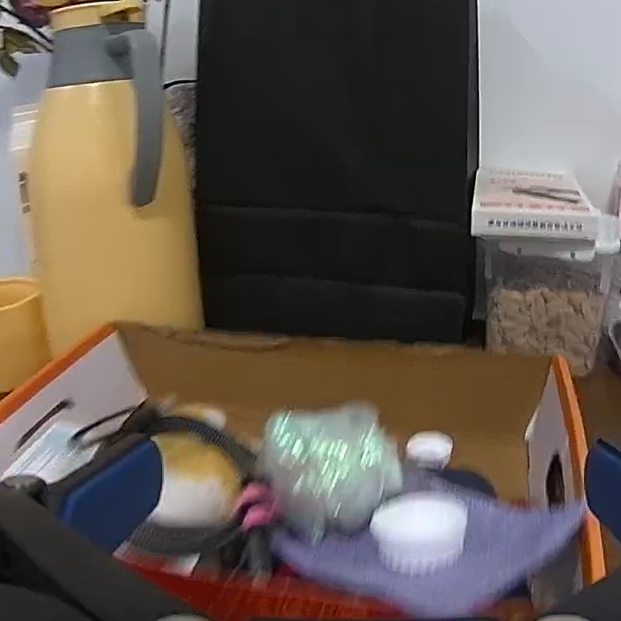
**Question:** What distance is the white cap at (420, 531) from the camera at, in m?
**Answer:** Around 0.259 m.

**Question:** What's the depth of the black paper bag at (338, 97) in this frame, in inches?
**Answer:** Around 20.9 in.

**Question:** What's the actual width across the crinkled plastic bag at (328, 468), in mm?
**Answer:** Around 61 mm.

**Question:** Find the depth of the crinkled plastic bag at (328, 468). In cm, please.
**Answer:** Around 27.4 cm.

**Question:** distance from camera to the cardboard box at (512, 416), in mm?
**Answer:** Around 433 mm.

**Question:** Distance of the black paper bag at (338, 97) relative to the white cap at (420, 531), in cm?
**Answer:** Around 38.0 cm.

